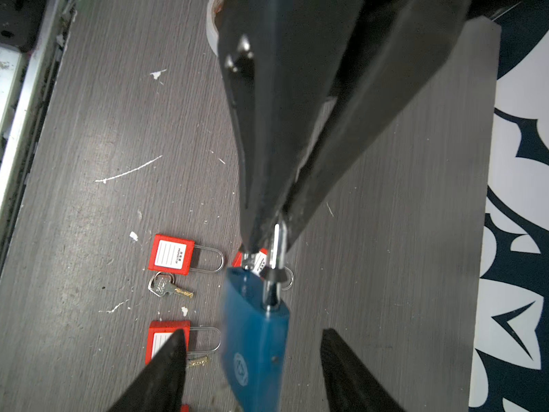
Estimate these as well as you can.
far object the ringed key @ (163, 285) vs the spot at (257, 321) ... the ringed key @ (163, 285)
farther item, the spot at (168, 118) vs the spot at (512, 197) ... the spot at (512, 197)
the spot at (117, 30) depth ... 11 inches
